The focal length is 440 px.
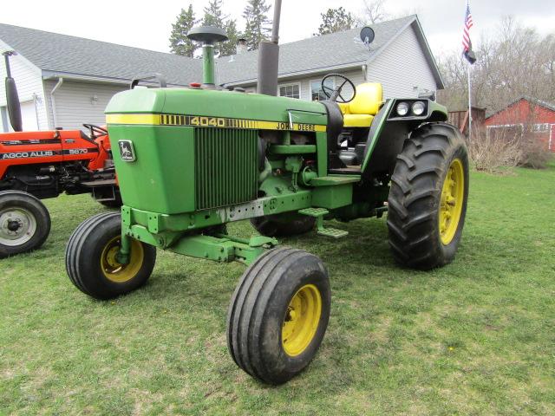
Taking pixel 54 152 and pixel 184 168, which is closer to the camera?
pixel 184 168

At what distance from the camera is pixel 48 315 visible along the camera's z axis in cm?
313

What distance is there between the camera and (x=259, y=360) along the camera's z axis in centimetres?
210

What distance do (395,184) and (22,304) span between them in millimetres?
3050

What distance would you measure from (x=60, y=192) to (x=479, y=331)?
5.47 m

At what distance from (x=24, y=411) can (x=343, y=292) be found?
2.21m

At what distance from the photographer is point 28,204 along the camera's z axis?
4.69 metres

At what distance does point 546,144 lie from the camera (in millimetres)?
15070

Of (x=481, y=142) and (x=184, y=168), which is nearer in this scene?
(x=184, y=168)

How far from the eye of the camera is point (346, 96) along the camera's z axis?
11.9m

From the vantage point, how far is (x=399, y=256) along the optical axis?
12.1 feet

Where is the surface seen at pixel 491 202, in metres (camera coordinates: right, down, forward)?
(3.62, -0.10, 7.39)

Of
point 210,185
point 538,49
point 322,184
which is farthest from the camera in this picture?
point 538,49

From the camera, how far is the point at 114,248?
333 cm

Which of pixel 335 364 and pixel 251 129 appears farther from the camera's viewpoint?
pixel 251 129

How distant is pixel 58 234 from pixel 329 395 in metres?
4.57

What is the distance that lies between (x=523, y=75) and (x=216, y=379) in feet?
66.5

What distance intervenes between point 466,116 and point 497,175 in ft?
16.2

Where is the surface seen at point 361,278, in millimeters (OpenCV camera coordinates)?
(713, 602, 3721)

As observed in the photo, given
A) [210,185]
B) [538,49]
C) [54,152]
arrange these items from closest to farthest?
1. [210,185]
2. [54,152]
3. [538,49]

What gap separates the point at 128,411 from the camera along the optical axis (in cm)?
206

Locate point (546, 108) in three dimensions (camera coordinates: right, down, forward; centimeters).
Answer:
(1070, -394, 1736)

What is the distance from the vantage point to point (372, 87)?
180 inches
